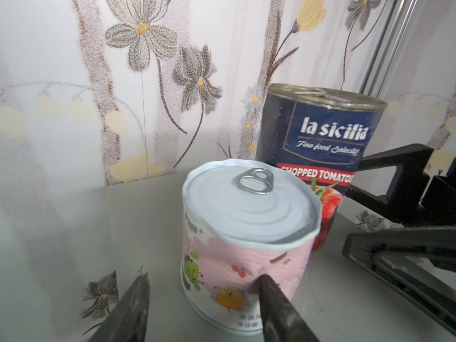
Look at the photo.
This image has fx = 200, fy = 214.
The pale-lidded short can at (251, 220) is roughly 5.9 cm across.
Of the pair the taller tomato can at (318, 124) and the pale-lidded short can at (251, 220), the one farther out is the taller tomato can.
